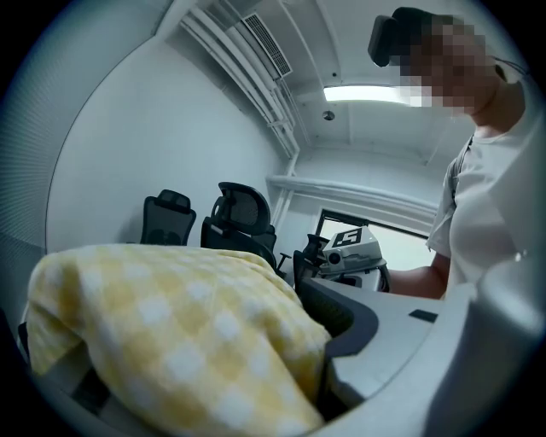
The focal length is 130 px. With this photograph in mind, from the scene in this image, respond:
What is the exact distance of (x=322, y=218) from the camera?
2.672 m

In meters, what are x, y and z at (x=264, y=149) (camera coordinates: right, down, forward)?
(-0.186, -1.359, 2.397)

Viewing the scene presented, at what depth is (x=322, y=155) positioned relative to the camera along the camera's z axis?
2.570 meters

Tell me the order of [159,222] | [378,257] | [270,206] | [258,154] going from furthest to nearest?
[270,206], [258,154], [159,222], [378,257]

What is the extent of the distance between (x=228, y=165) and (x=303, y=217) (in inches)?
67.34

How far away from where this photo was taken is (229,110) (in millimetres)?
1553

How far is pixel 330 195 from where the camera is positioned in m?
2.482

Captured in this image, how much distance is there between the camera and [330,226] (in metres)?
2.587

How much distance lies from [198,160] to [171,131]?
0.472 metres

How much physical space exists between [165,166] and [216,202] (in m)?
1.267

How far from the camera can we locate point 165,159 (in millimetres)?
1114

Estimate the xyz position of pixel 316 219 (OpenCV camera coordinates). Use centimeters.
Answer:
(83.3, 3.9, 250.2)

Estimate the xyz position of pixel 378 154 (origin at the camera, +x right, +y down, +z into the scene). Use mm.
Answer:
(2077, -1259, 2017)

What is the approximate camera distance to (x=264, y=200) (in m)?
0.461

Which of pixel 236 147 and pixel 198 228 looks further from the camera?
pixel 236 147

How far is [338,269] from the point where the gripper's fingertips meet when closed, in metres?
0.118

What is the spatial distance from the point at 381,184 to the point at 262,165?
2.274m

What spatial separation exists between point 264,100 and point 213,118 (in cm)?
80.1

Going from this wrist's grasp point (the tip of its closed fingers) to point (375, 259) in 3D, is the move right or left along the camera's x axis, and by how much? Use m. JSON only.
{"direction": "right", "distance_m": 0.144}

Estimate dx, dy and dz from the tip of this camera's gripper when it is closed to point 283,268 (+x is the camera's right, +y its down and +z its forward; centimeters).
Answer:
(18.2, 97.3, 239.8)

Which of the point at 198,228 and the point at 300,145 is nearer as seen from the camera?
the point at 198,228

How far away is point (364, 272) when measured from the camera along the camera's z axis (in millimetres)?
147

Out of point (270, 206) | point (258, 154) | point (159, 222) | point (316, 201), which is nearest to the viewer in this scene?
point (159, 222)

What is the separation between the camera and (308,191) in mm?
2638

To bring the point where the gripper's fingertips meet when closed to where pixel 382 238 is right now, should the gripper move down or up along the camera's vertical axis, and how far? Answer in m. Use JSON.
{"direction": "down", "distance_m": 0.345}

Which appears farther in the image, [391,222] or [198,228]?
[391,222]

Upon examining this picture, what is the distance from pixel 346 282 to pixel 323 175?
8.635ft
